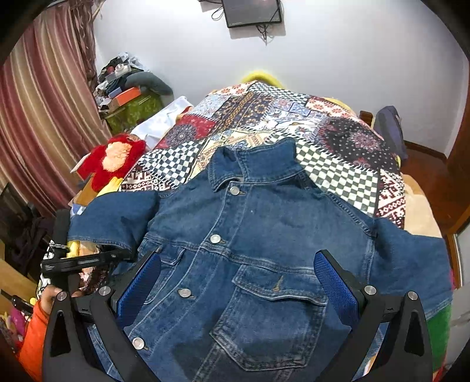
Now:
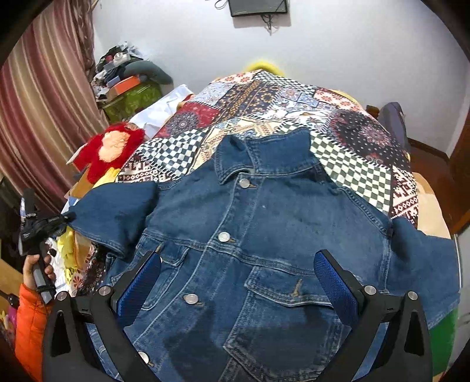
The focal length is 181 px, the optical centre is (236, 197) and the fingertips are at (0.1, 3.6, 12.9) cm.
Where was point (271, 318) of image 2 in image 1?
[254, 311]
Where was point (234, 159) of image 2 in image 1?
[225, 169]
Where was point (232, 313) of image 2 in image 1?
[220, 305]
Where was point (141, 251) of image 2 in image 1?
[142, 252]
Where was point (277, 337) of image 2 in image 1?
[258, 327]
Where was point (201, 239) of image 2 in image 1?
[195, 241]
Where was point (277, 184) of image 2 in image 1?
[265, 190]
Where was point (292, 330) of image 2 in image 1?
[272, 321]
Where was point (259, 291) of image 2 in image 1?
[245, 286]
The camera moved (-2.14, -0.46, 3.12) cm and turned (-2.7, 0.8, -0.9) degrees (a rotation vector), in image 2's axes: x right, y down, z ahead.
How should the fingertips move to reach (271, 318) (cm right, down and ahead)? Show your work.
In image 1: (254, 311)
Lens distortion: too large to triangulate
Depth by eye ≈ 16.8 cm
Right of the camera ≈ 3.9 cm
Down from the camera ≈ 13.6 cm
From the fingertips = (right, down, depth) - fingertips = (3.9, 13.6, 16.8) - (0.1, 3.6, 12.9) = (3.8, 10.0, 3.9) cm
Between the fingers? no
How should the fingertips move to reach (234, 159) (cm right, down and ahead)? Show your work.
In image 1: (225, 169)
Lens distortion: too large to triangulate
Depth by eye ≈ 32.3 cm
Right of the camera = (x - centre x) × depth / focal length = (234 - 236) × 32.3 / 181 = -0.4 cm
Down from the camera = (y - centre y) × depth / focal length = (159 - 197) × 32.3 / 181 = -6.8 cm
From the fingertips = (right, down, depth) - fingertips = (-0.4, -6.8, 32.3) - (0.1, 3.6, 12.9) = (-0.5, -10.4, 19.4) cm
Between the fingers? no
